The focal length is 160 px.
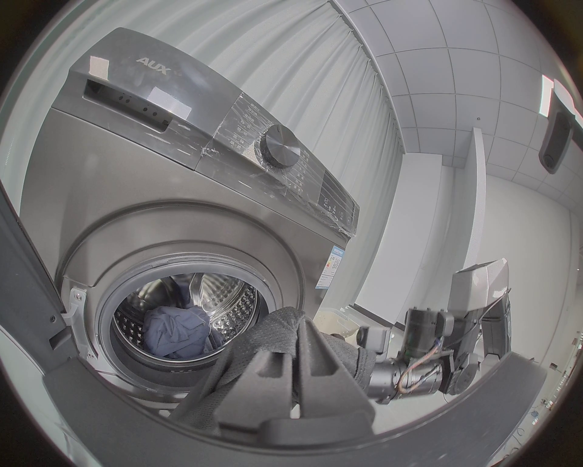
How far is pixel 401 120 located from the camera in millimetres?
1856

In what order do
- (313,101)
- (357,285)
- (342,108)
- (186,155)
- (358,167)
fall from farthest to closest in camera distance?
(357,285), (358,167), (342,108), (313,101), (186,155)

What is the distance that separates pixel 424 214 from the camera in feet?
6.41

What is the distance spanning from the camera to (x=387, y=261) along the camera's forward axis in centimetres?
210.0

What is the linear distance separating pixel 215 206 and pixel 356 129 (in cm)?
154.3

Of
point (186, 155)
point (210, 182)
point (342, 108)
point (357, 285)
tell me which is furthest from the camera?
point (357, 285)

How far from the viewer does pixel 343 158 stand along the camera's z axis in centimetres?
117.3

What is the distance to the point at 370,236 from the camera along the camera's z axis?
191.7 centimetres

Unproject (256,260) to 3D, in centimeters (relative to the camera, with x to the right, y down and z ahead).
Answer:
(-5.5, 4.3, 24.4)

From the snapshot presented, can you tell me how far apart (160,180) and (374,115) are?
6.887 feet

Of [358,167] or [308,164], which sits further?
[358,167]

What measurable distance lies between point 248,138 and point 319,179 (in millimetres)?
146

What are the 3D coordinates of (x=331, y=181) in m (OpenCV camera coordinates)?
(0.080, -0.103, 0.302)

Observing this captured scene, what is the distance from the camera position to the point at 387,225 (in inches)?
88.46

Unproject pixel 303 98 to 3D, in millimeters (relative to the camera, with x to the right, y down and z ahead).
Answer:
(75, -843, 803)

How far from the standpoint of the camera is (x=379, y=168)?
1.68 metres

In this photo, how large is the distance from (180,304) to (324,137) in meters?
1.22

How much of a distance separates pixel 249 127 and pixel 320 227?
21.2 cm

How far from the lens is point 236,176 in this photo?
17.8 cm

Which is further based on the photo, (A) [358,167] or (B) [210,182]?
(A) [358,167]

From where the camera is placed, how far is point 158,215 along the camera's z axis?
0.14 m

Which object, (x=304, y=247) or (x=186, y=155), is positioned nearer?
(x=186, y=155)

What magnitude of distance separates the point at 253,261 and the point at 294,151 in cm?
17.3
